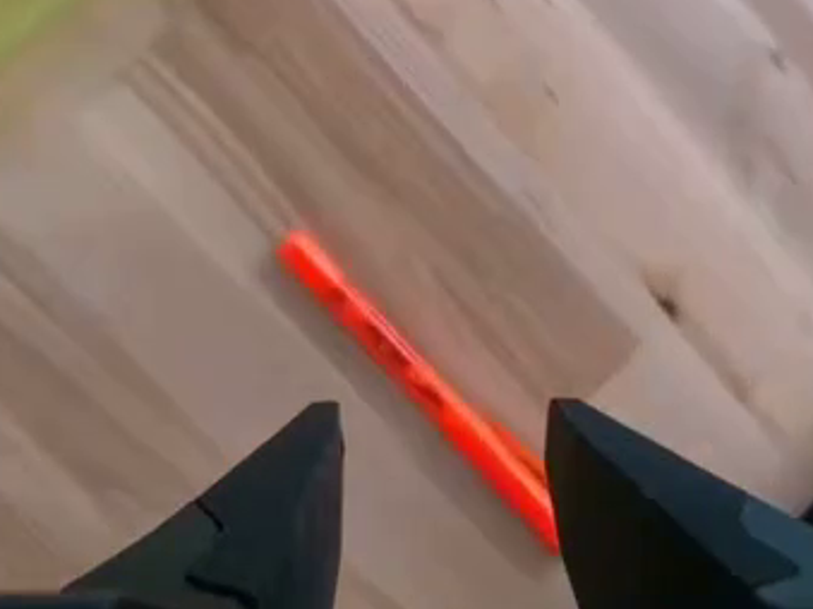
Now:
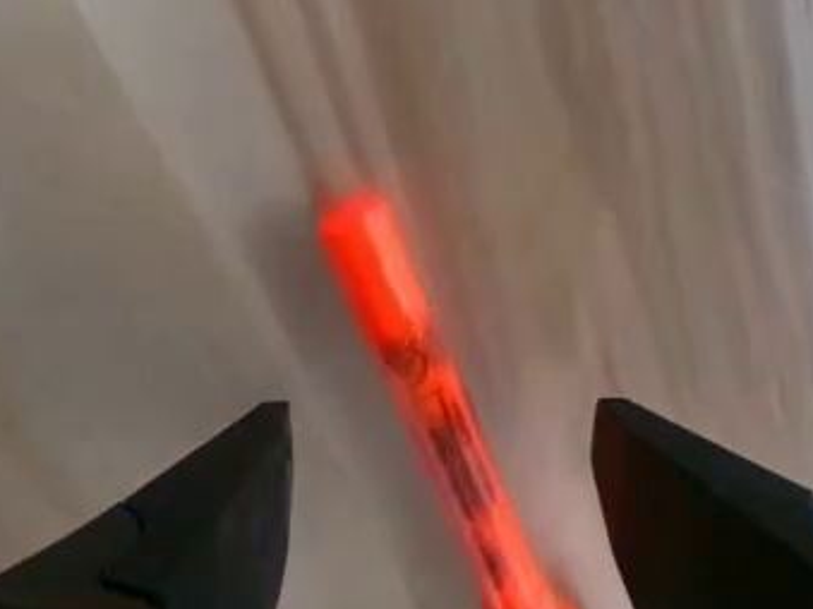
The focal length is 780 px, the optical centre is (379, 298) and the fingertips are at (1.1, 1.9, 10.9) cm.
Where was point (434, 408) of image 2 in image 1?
[360, 318]
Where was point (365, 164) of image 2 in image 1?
[289, 224]
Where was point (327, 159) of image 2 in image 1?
[273, 228]
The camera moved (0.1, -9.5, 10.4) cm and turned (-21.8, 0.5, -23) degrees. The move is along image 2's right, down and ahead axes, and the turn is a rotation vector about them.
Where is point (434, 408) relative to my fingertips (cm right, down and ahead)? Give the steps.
Match in image 1: (360, 318)
Lens distortion: small
Without the rotation = (360, 318) rotated by (21.8, -0.5, 23) degrees = (407, 6)
Shift in y = 6 - 408 = -402 px
Pixels from centre = 6 - 298 = -292 px
Depth = (focal length * move down - pixels from centre * move ahead) / shift = (780 * (-9.5) - (-292) * 10.4) / (-402) = (-7410 - (-3036.8)) / (-402) = -4373.2 / (-402) = 10.9 cm
Right of the camera = (x - centre x) * depth / focal length = (434 - 379) * 10.9 / 780 = 0.8 cm
Down from the camera = (y - centre y) * depth / focal length = (408 - 298) * 10.9 / 780 = 1.5 cm
Offset = (right, down, depth) - fingertips = (0.8, 1.5, 10.9) - (1.1, 1.9, 10.9) = (-0.3, -0.4, 0.0) cm
Is that point where the fingertips would close? yes
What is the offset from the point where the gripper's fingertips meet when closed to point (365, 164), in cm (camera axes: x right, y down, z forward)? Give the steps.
Match in image 1: (289, 224)
Lens distortion: small
Without the rotation = (289, 224) rotated by (21.8, -0.5, 23) degrees = (376, -131)
Shift in y = -131 - 164 = -295 px
Pixels from centre = -131 - 298 = -429 px
Depth = (focal length * move down - pixels from centre * move ahead) / shift = (780 * (-9.5) - (-429) * 10.4) / (-295) = (-7410 - (-4461.6)) / (-295) = -2948.4 / (-295) = 10.0 cm
Right of the camera = (x - centre x) * depth / focal length = (365 - 379) * 10.0 / 780 = -0.2 cm
Down from the camera = (y - centre y) * depth / focal length = (164 - 298) * 10.0 / 780 = -1.7 cm
Offset = (right, down, depth) - fingertips = (-0.2, -1.7, 10.0) - (1.1, 1.9, 10.9) = (-1.3, -3.6, -0.9) cm
Is that point where the fingertips would close? no
